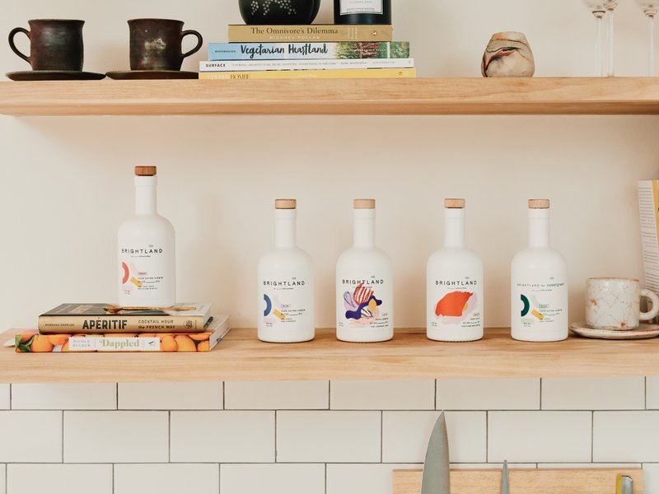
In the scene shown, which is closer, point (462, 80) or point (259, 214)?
point (462, 80)

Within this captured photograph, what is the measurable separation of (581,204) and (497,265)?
0.19 meters

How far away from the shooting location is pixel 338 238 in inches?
55.3

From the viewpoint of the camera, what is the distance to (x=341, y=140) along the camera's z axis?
1395 millimetres

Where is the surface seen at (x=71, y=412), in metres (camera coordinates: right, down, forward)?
(-0.48, 0.31, 1.41)

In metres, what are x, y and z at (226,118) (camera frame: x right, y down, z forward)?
(-0.19, -0.24, 1.39)

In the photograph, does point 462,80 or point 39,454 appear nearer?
point 462,80

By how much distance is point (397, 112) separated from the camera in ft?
4.43

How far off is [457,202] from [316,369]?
1.23 ft

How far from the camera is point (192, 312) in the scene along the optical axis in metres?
1.22

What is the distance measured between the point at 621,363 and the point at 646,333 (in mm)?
129

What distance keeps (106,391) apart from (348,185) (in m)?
0.59

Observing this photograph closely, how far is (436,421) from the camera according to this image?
1396 millimetres

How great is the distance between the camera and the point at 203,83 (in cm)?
114

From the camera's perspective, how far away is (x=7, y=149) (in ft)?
4.55

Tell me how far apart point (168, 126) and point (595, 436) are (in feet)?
3.24

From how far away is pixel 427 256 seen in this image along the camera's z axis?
1.40 meters

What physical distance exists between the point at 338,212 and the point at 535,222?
0.36 m

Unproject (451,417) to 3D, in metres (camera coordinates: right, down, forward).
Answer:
(0.23, 0.32, 1.41)

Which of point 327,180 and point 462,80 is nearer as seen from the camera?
point 462,80

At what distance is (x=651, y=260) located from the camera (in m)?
1.34
